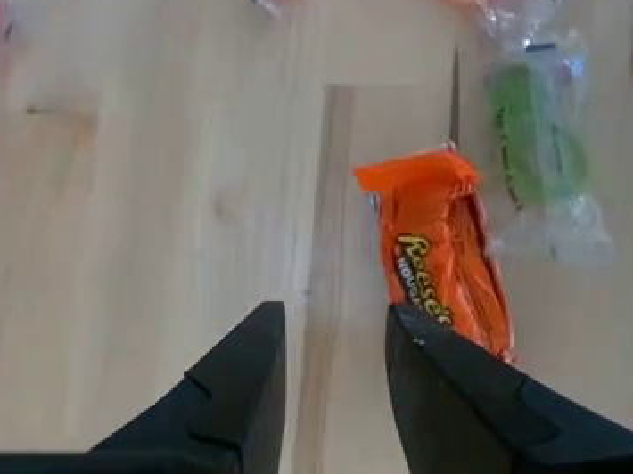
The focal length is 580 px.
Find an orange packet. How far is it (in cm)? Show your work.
Location: (444, 268)
Opposite edges: (384, 274), (487, 251)
Span in the image = √((487 − 384)² + (274 − 251)²) = 106 px
Physical span ≈ 3.2 cm
Distance from the camera = focal length × physical span / span in the image = 580 × 3.2 / 106 = 17.5 cm
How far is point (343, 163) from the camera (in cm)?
20.0
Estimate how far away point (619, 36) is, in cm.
18.4
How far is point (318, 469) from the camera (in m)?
0.192
